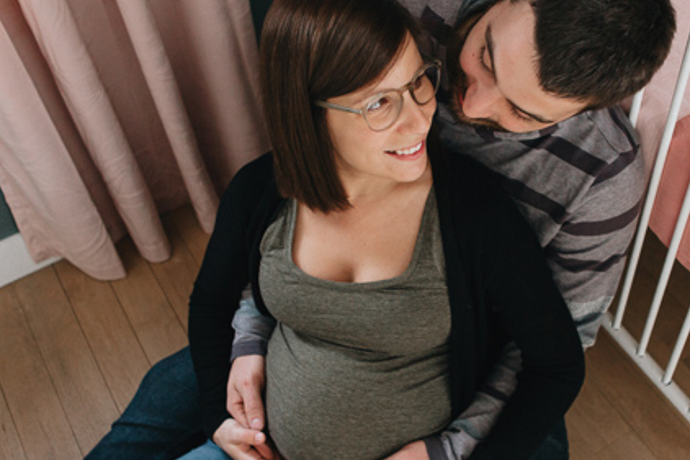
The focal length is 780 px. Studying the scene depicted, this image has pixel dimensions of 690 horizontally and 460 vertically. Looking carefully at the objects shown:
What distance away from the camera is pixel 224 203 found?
1235mm

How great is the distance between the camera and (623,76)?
2.82 ft

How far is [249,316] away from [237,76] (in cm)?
65

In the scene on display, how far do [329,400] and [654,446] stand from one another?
75cm

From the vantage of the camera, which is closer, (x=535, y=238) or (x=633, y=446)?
(x=535, y=238)

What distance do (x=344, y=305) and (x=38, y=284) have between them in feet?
3.66

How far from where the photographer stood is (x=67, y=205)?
1709 millimetres

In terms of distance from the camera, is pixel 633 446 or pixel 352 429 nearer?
pixel 352 429

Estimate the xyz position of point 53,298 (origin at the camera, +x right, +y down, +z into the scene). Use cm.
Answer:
(-67, 16, 189)

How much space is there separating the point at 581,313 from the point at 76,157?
117 centimetres

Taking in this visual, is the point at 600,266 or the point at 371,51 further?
the point at 600,266

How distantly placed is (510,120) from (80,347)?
3.94ft

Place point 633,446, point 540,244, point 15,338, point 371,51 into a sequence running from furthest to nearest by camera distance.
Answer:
point 15,338 > point 633,446 > point 540,244 > point 371,51

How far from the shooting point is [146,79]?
5.43 feet

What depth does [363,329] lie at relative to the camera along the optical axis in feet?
3.50

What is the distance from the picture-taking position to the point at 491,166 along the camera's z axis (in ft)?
3.67

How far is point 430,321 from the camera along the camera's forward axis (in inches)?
41.6

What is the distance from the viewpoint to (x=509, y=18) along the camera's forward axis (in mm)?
917

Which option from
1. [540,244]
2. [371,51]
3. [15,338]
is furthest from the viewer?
[15,338]

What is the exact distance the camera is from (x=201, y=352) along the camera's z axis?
1.29 metres

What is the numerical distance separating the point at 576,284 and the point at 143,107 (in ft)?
3.61

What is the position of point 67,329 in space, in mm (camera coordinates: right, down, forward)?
(-615, 225, 1833)

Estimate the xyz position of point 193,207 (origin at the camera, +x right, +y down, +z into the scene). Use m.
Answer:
(-0.37, -0.06, 2.01)
